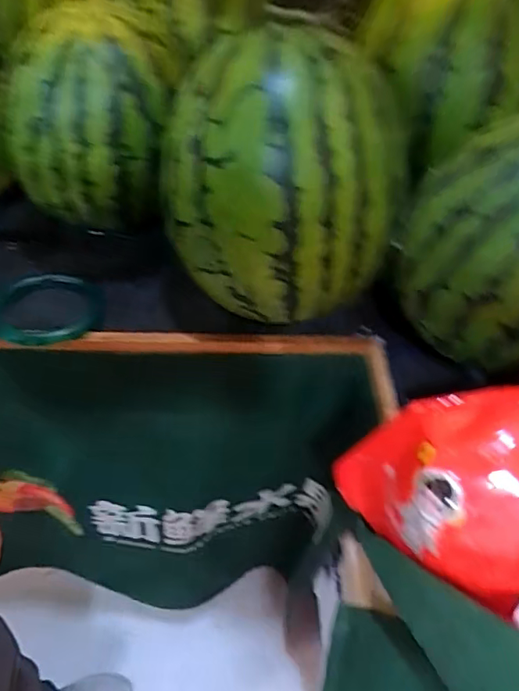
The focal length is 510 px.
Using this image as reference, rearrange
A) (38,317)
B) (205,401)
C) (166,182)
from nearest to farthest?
(166,182) → (38,317) → (205,401)

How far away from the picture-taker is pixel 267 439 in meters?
0.835

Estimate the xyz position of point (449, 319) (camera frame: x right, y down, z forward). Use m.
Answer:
(0.188, -0.026, 0.503)

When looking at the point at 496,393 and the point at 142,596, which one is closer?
the point at 496,393

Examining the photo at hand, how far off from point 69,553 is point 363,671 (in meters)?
1.116

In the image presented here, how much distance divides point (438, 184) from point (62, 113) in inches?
16.56

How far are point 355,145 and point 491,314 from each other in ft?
0.662

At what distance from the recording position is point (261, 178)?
0.470 m

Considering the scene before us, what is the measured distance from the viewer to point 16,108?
2.025 feet

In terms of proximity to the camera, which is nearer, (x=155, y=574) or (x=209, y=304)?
(x=209, y=304)

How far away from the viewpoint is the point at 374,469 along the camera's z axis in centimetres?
49.0

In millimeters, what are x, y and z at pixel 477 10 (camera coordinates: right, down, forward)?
(233, -357, 544)

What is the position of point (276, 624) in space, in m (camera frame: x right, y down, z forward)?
(0.043, 0.706, 1.293)

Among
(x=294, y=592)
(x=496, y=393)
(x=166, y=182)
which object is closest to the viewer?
(x=496, y=393)

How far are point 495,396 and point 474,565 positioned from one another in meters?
0.137

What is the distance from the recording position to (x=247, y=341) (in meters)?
0.675

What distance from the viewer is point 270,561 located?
4.334 ft

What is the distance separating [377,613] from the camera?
0.446 m

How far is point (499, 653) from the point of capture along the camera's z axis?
1.024 feet

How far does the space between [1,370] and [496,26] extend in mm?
719

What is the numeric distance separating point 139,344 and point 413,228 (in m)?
0.362

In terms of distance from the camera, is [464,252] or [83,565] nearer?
[464,252]

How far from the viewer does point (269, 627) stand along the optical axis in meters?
1.295
